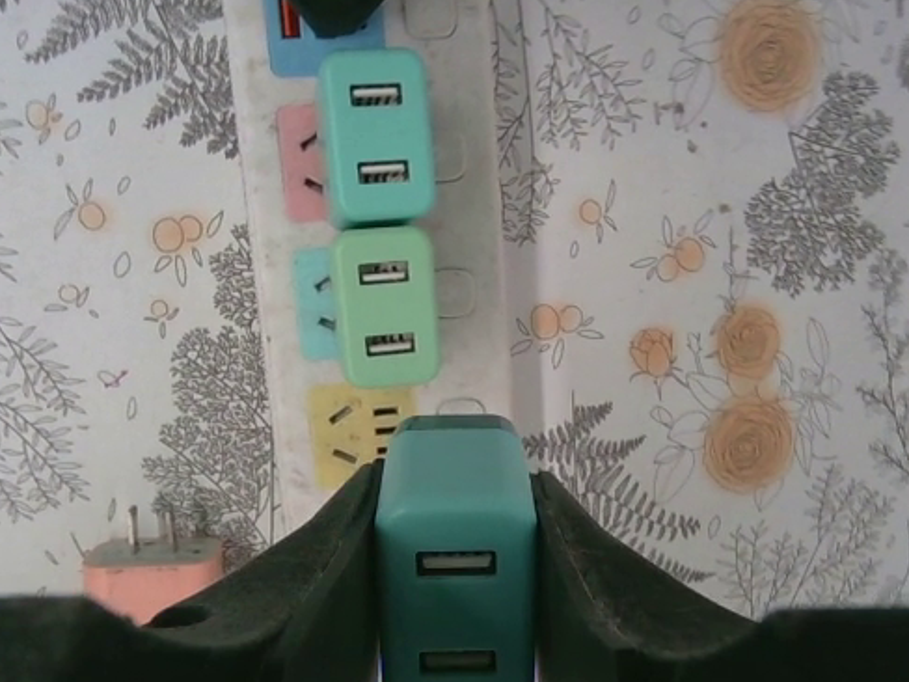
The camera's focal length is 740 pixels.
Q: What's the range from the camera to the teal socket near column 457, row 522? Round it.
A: 11 centimeters
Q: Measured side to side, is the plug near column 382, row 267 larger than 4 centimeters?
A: no
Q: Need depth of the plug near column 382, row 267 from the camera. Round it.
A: 19 centimeters
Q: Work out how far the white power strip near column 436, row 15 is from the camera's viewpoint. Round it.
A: 22 centimeters
